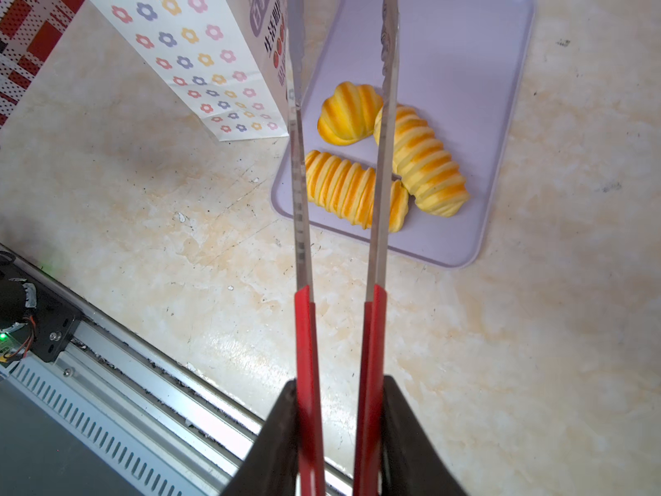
<question>So how far away from us is pixel column 212, row 256 in this picture?</question>
<answer>about 38.4 cm</answer>
<question>So how far away from us is pixel column 543, row 187 in this picture?</question>
<answer>about 32.1 cm</answer>
<question>So how far away from us is pixel column 331, row 337 in this picture?</question>
<answer>about 33.5 cm</answer>
<question>So how far away from us is pixel column 659, row 382 in this picture?</question>
<answer>about 26.8 cm</answer>
<question>So how far away from us is pixel column 90, row 320 in this picture?</question>
<answer>about 40.5 cm</answer>
<question>So how far away from us is pixel column 267, row 329 in this picture?</question>
<answer>about 35.1 cm</answer>
<question>Depth of pixel column 330, row 144 from the viewer?</question>
<answer>about 37.0 cm</answer>
